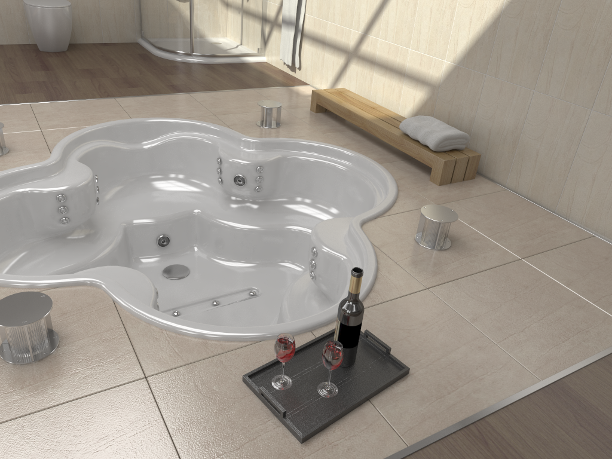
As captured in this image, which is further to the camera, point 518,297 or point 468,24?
point 468,24

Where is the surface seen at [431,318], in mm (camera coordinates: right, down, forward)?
(411, 291, 1740)

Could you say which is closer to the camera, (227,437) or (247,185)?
(227,437)

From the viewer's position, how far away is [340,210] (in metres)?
3.03

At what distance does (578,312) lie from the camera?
1.84 meters

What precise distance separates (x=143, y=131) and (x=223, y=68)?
60.2 inches

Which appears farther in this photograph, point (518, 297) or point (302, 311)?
point (302, 311)

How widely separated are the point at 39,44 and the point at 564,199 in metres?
4.08

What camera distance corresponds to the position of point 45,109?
3.16m

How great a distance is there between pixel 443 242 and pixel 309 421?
1082mm

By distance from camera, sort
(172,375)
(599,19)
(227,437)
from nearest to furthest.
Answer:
(227,437) → (172,375) → (599,19)

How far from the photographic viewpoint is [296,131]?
10.5ft

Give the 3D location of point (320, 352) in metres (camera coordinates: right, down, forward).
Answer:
(0.04, 0.36, 1.54)

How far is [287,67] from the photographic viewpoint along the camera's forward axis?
4.47 metres

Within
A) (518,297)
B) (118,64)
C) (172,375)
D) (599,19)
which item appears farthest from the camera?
(118,64)

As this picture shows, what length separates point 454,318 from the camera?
175 centimetres

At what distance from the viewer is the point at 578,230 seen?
2386 mm

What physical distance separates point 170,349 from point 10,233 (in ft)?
4.35

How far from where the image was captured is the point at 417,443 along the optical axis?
4.26 ft

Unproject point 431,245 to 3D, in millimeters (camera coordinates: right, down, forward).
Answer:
(509, 64, 2143)

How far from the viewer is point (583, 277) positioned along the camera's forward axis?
2043 millimetres

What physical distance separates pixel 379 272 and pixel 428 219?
1.11 ft

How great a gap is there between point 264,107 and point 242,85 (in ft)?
3.02
